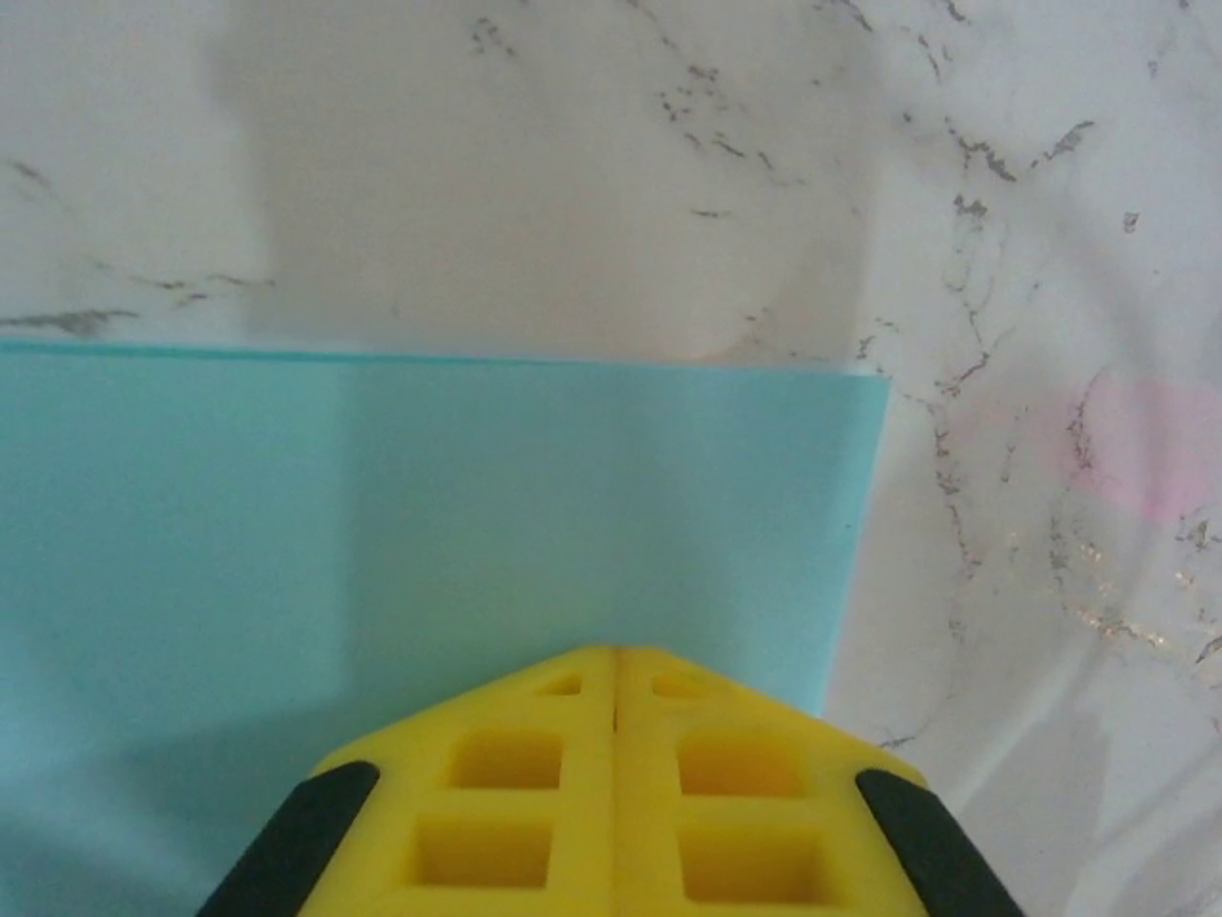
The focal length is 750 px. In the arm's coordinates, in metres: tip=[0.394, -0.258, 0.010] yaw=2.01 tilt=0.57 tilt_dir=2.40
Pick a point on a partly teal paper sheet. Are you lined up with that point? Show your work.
Partly teal paper sheet: at (264, 554)
Going straight down, the gripper lands at: (616, 688)
Error right in the picture: about -0.038 m
Error up in the picture: about 0.028 m
Picture right, in the arm's axes = (cos(yaw), sin(yaw)) = (cos(2.01), sin(2.01)) = (-0.425, 0.905)
Picture up, in the arm's axes = (-sin(yaw), cos(yaw)) = (-0.905, -0.425)
Move = error right * picture right + error up * picture up = -0.038 * (-0.425, 0.905) + 0.028 * (-0.905, -0.425) = (-0.009, -0.046) m
Target = tip + move = (0.394, -0.258) + (-0.009, -0.046) = (0.385, -0.304) m
Distance to move = sqrt((-0.009)^2 + (-0.046)^2) = 0.047 m
Lined up (within 0.02 m)? 0.047 >= 0.02, so no
